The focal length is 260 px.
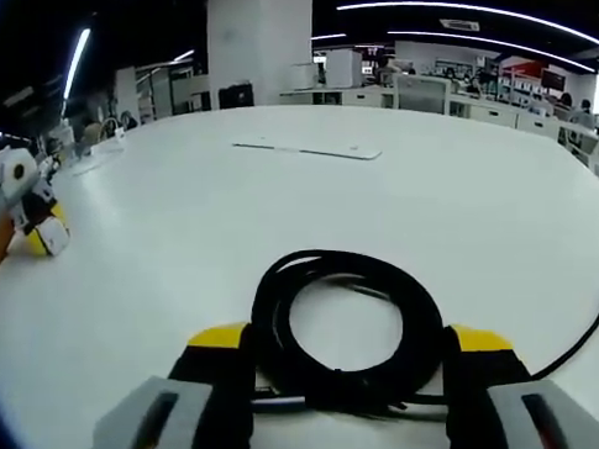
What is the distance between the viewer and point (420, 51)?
460.9 centimetres

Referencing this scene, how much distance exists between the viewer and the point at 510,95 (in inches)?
145.88

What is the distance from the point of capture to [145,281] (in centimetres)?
17.3

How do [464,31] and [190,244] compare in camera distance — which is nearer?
[190,244]

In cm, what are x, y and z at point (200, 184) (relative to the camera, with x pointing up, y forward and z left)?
(5.2, 33.2, 13.5)

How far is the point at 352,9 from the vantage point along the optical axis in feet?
12.43

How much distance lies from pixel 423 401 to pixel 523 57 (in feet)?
23.01

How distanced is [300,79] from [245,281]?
287.5 cm

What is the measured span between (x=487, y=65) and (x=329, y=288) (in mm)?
6040

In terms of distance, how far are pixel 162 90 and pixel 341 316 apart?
6948 millimetres

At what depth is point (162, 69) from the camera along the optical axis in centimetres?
491.9

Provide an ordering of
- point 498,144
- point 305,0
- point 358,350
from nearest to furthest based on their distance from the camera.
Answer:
1. point 358,350
2. point 498,144
3. point 305,0

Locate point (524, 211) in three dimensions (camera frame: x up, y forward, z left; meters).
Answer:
(0.012, 0.196, -0.230)

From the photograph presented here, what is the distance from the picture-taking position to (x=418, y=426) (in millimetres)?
72

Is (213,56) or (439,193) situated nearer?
(439,193)

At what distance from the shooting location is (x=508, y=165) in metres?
0.31

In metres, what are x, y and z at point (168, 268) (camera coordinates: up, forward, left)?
(-0.034, 0.186, 0.105)

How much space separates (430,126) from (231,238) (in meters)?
0.57

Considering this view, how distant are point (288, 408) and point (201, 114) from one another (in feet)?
4.74

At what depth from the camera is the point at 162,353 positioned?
0.12m

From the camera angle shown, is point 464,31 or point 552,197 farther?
point 464,31

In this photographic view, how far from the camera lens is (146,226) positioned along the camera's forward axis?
0.25 meters

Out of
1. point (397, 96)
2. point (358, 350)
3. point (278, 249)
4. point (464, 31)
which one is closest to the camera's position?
point (358, 350)
